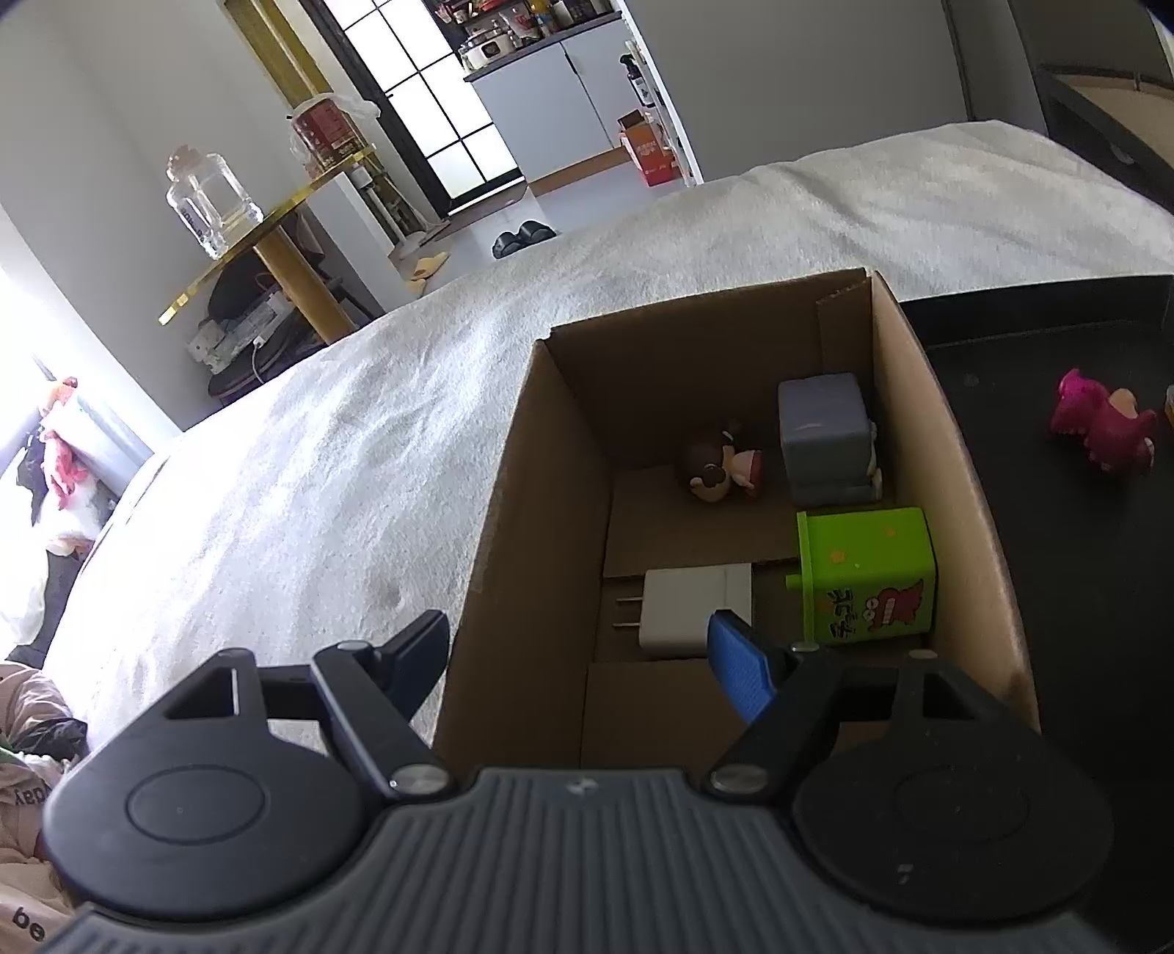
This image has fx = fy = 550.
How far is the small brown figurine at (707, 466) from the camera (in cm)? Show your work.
Real span ≈ 3.6 cm
Edge pixels: (678, 466), (761, 466)
Span in pixels = 761 − 678 = 83 px
Depth = focal length × real span ÷ span in pixels = 550 × 3.6 ÷ 83 = 23.9 cm
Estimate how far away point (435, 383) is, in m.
0.50
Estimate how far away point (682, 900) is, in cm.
4.1
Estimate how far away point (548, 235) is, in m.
1.83
